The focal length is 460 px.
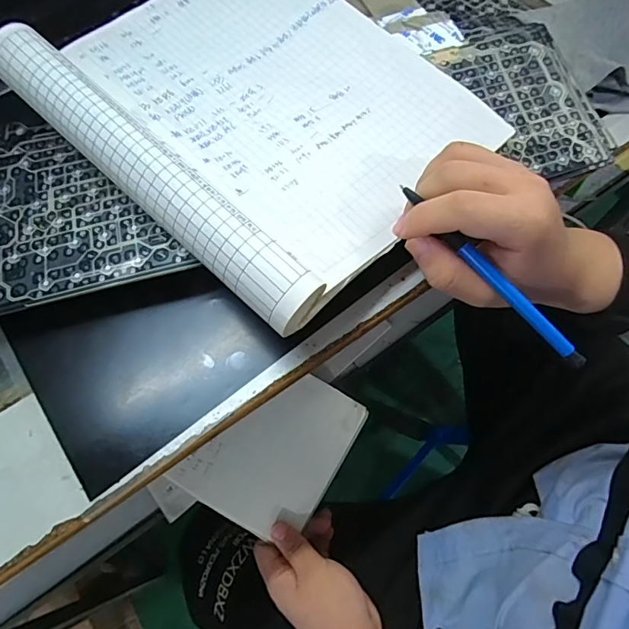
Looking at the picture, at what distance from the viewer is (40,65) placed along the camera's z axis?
11.44 inches

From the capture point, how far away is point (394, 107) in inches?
12.54

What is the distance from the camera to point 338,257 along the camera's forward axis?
0.267 m

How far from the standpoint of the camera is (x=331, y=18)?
34.2 centimetres

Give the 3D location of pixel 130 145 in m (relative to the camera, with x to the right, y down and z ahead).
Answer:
(-0.110, -0.101, 0.266)

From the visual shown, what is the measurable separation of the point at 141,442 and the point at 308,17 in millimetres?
331

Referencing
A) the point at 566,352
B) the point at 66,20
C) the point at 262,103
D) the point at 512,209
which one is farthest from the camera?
the point at 66,20

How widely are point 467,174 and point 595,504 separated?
11.27 inches

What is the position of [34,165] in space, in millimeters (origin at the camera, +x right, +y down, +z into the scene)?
(-198, -106, 315)

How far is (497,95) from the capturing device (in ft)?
1.069

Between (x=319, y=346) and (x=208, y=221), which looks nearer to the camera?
(x=208, y=221)

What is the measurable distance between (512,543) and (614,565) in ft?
0.429

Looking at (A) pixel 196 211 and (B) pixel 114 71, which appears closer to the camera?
(A) pixel 196 211

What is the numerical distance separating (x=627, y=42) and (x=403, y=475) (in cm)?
81.1

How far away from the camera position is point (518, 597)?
0.364 m

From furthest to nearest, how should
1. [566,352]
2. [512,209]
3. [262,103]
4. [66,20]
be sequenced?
[66,20], [262,103], [566,352], [512,209]

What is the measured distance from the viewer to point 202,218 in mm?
251

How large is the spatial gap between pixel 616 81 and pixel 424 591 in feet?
1.505

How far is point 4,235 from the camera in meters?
0.295

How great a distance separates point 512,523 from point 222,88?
42.6 cm

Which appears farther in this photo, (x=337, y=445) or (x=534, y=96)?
(x=337, y=445)

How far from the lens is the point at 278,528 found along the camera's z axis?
43.1cm

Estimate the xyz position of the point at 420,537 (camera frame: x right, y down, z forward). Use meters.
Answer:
(0.103, 0.214, 0.459)
